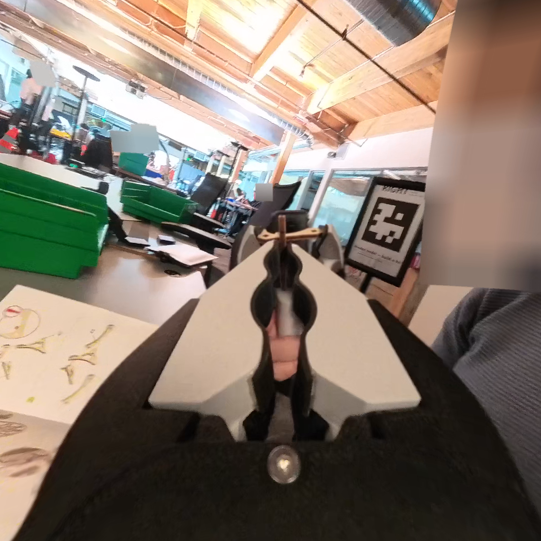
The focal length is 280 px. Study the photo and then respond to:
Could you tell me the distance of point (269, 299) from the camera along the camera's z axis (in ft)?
0.334

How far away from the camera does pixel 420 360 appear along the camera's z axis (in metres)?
0.072

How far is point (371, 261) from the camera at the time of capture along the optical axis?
0.901 metres

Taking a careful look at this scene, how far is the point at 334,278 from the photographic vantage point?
0.346 feet

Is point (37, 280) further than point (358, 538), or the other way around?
point (37, 280)

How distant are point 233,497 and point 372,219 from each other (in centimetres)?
96.5

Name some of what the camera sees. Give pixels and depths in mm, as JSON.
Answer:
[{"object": "instruction sheet", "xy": [37, 348], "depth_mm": 231}, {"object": "thin curved wooden strip", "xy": [300, 235], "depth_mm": 160}, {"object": "framed marker sign", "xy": [387, 229], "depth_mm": 873}]

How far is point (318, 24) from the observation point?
3.775 metres

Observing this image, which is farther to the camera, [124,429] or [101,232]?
[101,232]

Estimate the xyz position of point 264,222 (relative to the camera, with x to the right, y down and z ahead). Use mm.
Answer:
(-18, -206, 1226)

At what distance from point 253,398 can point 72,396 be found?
0.221m

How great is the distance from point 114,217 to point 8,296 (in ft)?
1.428

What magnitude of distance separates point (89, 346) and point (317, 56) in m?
5.580

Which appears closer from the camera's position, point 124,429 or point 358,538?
point 358,538

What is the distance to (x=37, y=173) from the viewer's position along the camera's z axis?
3.955 feet

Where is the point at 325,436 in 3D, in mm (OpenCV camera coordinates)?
(48, 139, 228)

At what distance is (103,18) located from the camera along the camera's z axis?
15.167 ft

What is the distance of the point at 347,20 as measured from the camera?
351.9 cm
